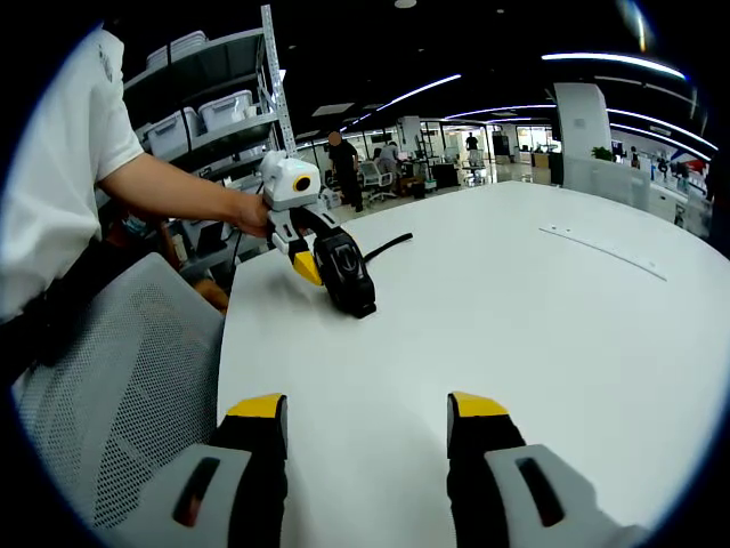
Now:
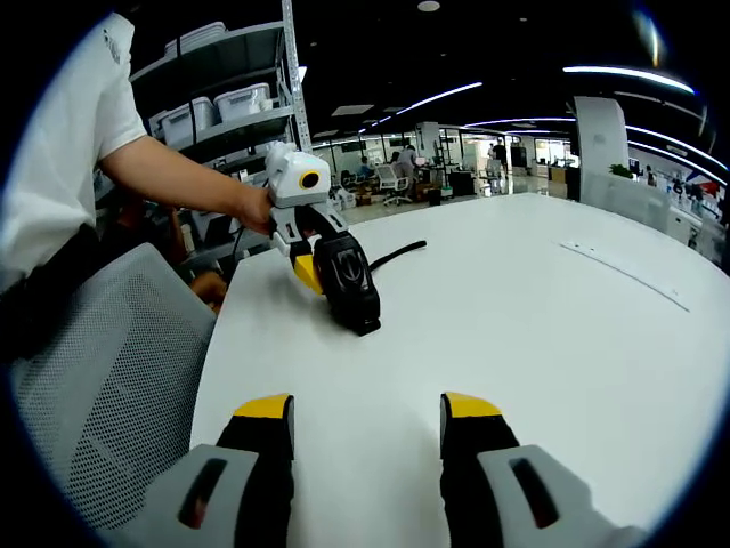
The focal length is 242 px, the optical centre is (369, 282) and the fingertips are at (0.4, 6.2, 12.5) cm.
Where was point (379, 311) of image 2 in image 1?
[374, 296]
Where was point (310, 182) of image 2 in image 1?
[303, 185]
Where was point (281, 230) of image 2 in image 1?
[279, 230]
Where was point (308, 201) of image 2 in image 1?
[302, 203]
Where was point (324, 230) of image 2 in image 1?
[319, 228]
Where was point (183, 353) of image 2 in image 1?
[197, 355]
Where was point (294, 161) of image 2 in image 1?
[287, 167]
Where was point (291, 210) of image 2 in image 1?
[286, 212]
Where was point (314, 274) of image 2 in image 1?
[313, 268]
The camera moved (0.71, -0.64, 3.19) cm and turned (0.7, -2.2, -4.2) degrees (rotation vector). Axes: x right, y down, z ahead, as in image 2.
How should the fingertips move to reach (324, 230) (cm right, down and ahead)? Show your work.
In image 1: (319, 228)
Lens distortion: small
Corrected for the turn = (319, 228) rotated by (-0.7, 2.2, 4.2) degrees = (333, 228)
Disparity in x = 333 - 324 = 9 px, too small to triangulate
Depth ~ 31.2 cm
Right of the camera ~ -5.9 cm
Down from the camera ~ -7.0 cm
Offset = (right, down, depth) - fingertips = (-5.9, -7.0, 31.2) - (0.4, 6.2, 12.5) = (-6.3, -13.2, 18.7) cm
Between the fingers? no
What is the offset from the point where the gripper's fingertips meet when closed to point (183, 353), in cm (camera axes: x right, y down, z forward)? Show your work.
In image 1: (197, 355)
Lens distortion: too large to triangulate
Depth ~ 21.8 cm
Right of the camera ~ -22.4 cm
Down from the camera ~ 8.5 cm
Offset = (right, down, depth) - fingertips = (-22.4, 8.5, 21.8) - (0.4, 6.2, 12.5) = (-22.8, 2.3, 9.3) cm
Between the fingers? no
